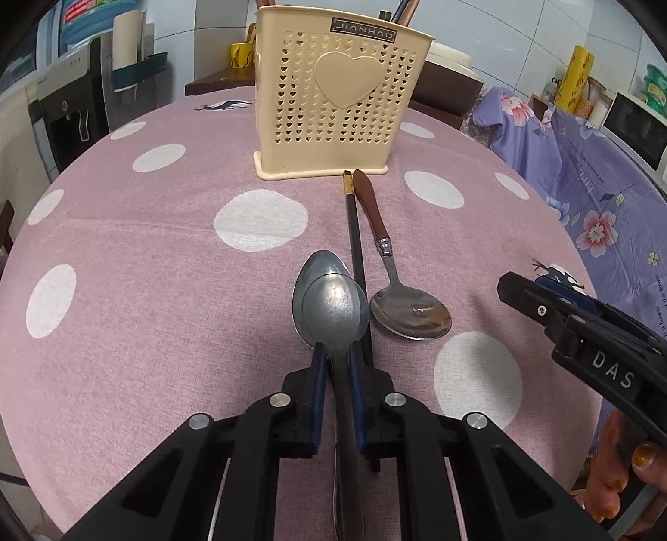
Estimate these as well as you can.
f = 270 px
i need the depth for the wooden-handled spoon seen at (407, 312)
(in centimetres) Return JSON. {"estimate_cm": 13.6}
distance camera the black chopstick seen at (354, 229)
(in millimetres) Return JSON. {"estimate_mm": 193}
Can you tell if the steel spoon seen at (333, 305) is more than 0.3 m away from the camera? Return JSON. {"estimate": false}
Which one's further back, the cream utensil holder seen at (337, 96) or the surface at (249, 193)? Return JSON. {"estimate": "surface at (249, 193)"}
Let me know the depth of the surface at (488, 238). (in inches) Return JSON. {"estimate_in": 8.7}
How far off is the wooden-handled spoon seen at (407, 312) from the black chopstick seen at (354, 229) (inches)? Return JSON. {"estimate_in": 3.2}
